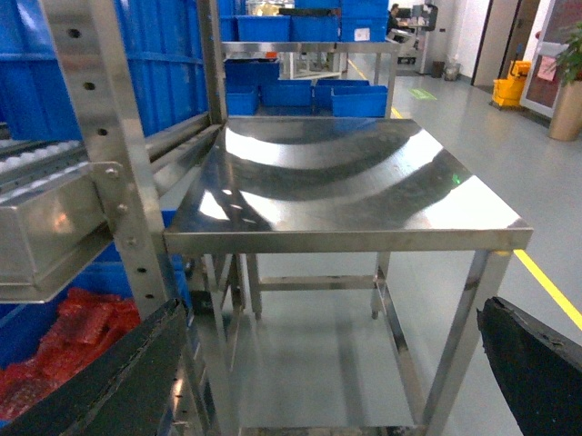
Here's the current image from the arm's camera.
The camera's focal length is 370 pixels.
The actual distance between point x=160, y=346 and the steel table at x=346, y=182 is close to 0.62 metres.
Between the steel table at x=346, y=182 and point x=193, y=83, the nearer to the camera turns out to be the steel table at x=346, y=182.
In the comparison between point x=350, y=320 and point x=82, y=349, the closer to the camera is point x=82, y=349.
Between point x=90, y=340 and point x=160, y=346, the one that comes first in depth is point x=160, y=346.
